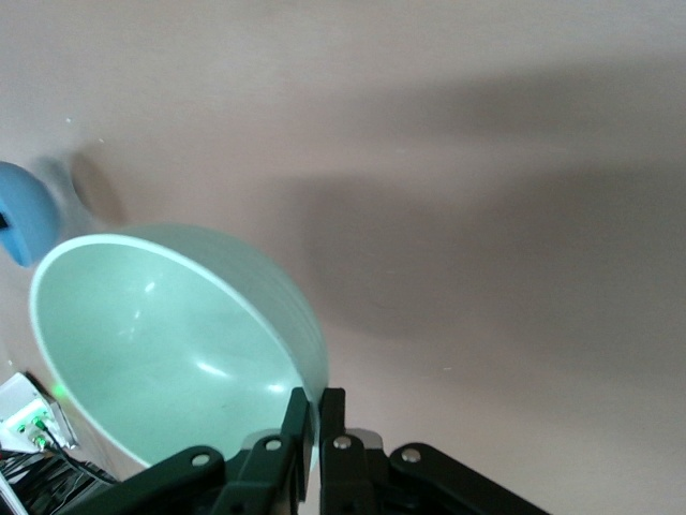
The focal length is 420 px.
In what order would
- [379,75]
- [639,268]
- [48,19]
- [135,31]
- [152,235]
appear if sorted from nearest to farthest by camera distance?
1. [152,235]
2. [639,268]
3. [379,75]
4. [135,31]
5. [48,19]

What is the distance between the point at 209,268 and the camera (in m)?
0.133

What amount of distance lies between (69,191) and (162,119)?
24.1 cm

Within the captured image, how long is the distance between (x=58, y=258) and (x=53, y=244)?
0.367 metres

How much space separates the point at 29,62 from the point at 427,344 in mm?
527

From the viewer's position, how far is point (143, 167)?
0.434m

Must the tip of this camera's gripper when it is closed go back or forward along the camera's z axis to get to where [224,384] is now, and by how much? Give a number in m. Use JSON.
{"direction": "forward", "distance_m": 0.047}

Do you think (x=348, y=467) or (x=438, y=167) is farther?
(x=438, y=167)

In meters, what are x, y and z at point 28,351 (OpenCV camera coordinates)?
(-0.708, 0.206, 0.916)

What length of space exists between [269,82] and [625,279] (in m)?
0.273

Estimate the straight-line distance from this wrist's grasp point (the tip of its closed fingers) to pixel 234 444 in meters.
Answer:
0.063

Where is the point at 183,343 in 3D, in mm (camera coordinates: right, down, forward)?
(-82, 43, 210)

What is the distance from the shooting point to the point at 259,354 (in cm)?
21.0

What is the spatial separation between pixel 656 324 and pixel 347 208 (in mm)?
213

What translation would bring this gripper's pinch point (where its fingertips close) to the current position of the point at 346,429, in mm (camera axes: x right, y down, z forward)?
(11, -6, -33)

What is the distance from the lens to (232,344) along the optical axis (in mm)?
212

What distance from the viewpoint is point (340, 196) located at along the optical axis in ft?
1.056

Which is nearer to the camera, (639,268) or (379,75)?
(639,268)

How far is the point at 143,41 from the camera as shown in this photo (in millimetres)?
360

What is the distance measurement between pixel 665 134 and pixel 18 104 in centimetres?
65.4

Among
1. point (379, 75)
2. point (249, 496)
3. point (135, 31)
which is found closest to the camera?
point (249, 496)

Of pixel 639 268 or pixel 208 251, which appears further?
pixel 639 268

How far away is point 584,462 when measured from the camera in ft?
0.999

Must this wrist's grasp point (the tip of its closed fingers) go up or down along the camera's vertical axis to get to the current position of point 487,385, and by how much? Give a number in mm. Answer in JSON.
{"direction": "down", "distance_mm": 38}

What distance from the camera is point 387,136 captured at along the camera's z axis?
28.1cm

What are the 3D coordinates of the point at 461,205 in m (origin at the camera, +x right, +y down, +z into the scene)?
(0.076, -0.035, 0.274)

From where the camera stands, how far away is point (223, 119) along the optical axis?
350 millimetres
